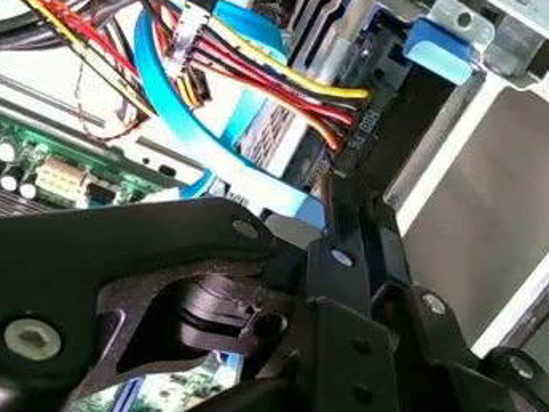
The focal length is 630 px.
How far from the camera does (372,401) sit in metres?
0.082

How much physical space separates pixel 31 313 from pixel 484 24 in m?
0.125

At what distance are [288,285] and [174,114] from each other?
59 millimetres

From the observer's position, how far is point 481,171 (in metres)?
0.271

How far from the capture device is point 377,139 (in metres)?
0.168

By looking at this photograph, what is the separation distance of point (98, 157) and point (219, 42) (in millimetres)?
179

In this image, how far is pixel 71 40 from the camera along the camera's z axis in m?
0.226

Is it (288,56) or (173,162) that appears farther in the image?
(173,162)

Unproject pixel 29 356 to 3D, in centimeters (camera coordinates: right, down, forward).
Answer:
(-2.6, 1.6, 6.8)

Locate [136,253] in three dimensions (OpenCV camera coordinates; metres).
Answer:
(-0.020, 0.007, 0.092)

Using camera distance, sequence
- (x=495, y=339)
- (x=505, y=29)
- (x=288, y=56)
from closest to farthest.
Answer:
(x=505, y=29) → (x=495, y=339) → (x=288, y=56)

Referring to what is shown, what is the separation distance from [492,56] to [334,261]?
0.251ft

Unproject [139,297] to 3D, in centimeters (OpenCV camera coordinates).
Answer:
(-2.0, 1.4, 9.3)

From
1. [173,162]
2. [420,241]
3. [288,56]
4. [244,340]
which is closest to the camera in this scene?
[244,340]

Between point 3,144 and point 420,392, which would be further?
point 3,144

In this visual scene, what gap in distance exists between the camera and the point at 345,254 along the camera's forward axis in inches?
4.93

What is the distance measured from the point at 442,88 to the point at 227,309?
0.090 meters

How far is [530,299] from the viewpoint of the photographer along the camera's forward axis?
6.99 inches

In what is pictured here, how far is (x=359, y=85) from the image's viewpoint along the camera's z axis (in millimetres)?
164

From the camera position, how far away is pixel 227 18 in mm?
193

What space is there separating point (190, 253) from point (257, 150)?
120 millimetres

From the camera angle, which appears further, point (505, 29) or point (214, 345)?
point (505, 29)

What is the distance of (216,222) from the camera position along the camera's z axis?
0.110m
